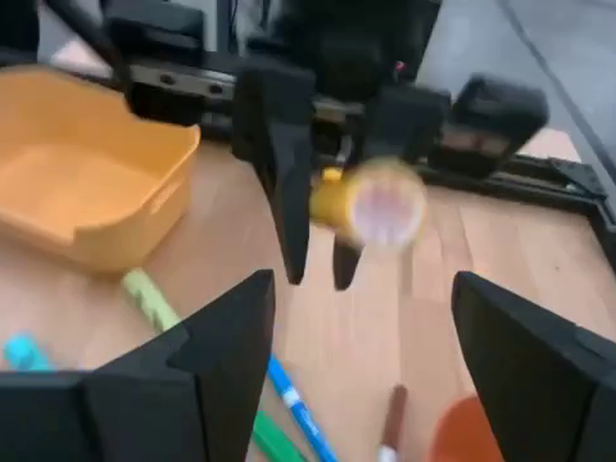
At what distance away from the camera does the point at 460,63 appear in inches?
113.82

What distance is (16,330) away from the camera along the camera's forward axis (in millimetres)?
310

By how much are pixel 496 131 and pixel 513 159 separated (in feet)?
1.220

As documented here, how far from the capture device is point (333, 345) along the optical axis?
33.6 centimetres

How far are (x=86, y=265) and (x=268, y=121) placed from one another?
0.241m

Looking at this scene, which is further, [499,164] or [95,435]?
[499,164]

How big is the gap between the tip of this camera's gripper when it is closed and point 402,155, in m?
0.090

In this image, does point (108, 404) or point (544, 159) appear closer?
point (108, 404)

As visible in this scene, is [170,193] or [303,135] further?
[170,193]

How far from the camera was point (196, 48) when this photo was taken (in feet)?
0.587

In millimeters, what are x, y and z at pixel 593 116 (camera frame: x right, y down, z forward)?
(1916, -770, 2705)

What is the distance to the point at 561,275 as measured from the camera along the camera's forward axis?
423mm

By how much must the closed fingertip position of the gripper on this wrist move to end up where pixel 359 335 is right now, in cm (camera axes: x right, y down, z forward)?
(2.9, 6.8, 23.7)

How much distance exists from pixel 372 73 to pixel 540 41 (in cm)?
414.2

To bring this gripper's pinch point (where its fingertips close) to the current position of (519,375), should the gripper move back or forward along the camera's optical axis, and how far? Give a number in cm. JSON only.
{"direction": "back", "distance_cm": 3.3}

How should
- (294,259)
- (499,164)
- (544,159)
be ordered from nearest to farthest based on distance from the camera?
(294,259) → (499,164) → (544,159)

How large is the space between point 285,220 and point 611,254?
450mm

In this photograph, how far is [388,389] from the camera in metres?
0.316

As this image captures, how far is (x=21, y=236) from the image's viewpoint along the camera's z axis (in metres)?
0.338

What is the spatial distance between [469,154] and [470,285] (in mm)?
137

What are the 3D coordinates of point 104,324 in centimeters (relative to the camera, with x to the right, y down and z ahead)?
(-15.5, 7.1, 32.3)

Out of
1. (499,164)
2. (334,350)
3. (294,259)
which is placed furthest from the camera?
(334,350)

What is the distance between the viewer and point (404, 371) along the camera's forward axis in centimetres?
32.8

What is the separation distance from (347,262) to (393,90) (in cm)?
7.6

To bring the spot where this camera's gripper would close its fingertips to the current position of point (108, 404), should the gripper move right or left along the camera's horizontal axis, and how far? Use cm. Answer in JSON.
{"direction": "left", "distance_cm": 3.3}

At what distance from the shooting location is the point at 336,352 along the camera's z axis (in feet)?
1.088

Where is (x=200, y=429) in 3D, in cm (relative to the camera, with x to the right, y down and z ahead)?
(-1.6, 2.9, 6.2)
